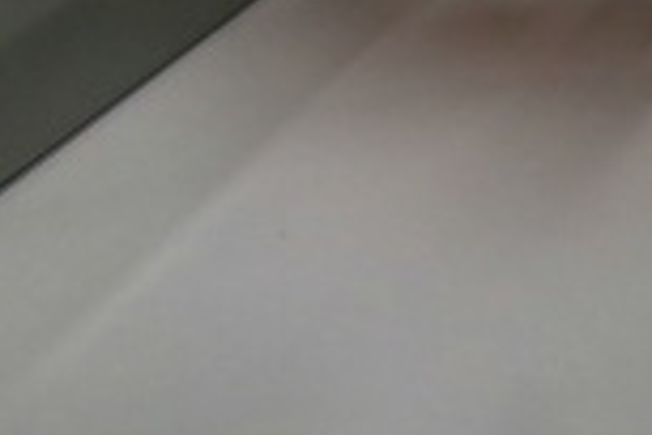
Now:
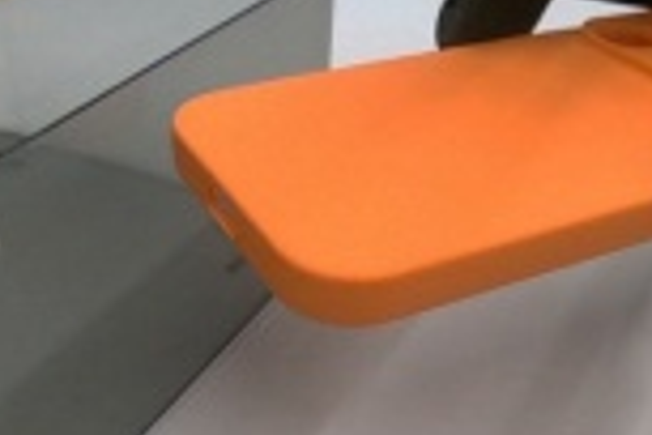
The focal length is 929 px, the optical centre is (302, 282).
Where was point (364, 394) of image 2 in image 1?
[416, 25]
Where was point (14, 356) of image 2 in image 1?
out of view
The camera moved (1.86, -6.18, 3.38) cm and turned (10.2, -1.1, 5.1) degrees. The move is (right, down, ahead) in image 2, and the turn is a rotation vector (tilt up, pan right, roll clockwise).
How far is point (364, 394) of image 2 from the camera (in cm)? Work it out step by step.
In image 1: (416, 25)
Lens distortion: small
With the camera's turn undone = (416, 25) rotated by (-10.2, 1.1, -5.1) degrees = (415, 186)
Parallax in y = 186 - 394 = -208 px
Pixels from centre = 186 - 282 = -96 px
Depth = (focal length * move down - pixels from centre * move ahead) / parallax = (929 * (-6.18) - (-96) * 3.38) / (-208) = (-5741.22 - (-324.48)) / (-208) = -5416.74 / (-208) = 26.0 cm
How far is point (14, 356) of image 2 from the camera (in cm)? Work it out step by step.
In image 1: out of view, so can't triangulate
Estimated depth ~ 18.8 cm
